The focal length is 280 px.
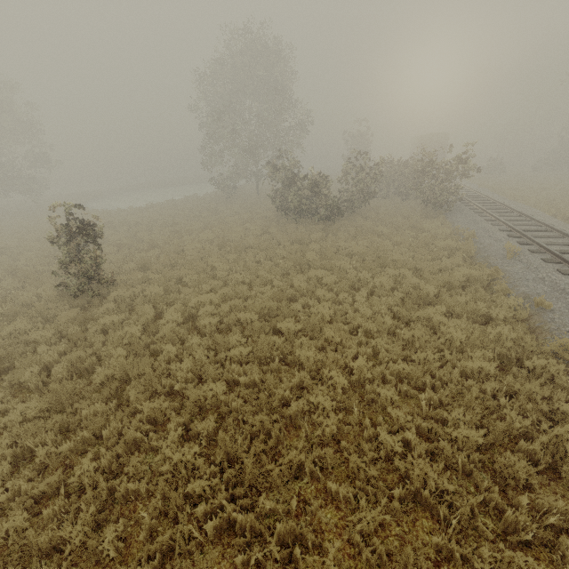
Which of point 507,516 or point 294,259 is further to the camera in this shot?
point 294,259

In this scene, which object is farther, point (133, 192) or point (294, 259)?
point (133, 192)

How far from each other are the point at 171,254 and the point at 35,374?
852 centimetres

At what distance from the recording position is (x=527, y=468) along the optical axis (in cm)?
432

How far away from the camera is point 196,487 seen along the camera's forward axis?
4.23 m

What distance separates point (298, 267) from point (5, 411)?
9614mm

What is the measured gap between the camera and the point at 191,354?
297 inches

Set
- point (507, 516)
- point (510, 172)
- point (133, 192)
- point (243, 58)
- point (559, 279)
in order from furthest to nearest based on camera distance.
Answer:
point (133, 192) > point (510, 172) > point (243, 58) > point (559, 279) > point (507, 516)

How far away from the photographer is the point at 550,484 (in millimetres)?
4312

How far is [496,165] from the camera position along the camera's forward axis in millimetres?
34781

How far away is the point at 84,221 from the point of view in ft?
34.8

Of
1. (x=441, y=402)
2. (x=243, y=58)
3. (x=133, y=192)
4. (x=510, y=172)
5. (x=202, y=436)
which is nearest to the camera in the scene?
(x=202, y=436)

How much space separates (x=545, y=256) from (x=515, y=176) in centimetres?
2946

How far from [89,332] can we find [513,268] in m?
14.1

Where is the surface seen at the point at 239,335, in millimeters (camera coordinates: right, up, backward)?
(-1179, -1342, -7469)

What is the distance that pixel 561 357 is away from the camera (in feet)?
20.4

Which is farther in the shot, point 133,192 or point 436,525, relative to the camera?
point 133,192

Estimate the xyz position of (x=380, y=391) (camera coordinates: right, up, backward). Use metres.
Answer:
(1.90, -2.13, -5.65)

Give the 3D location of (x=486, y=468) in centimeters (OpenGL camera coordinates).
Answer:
(325, -296, -457)

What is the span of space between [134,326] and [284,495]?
19.2 feet

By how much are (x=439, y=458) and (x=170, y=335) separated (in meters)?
6.67

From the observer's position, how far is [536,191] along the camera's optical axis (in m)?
22.8

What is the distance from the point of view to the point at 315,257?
40.8 feet
